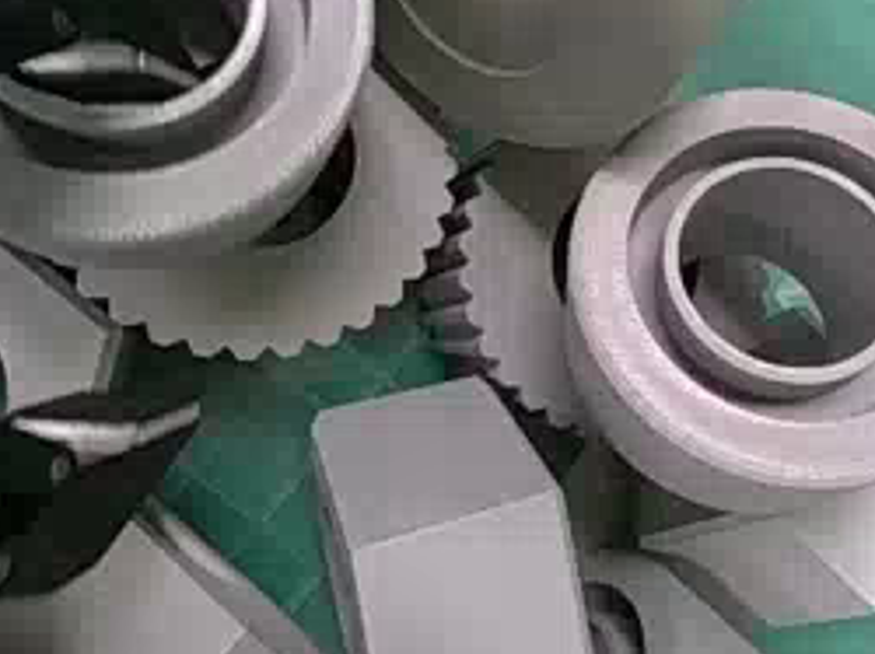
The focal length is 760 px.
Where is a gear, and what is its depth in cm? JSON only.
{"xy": [271, 299], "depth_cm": 19.5}
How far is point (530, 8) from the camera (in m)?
0.192
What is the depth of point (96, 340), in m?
0.176
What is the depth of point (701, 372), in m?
0.174
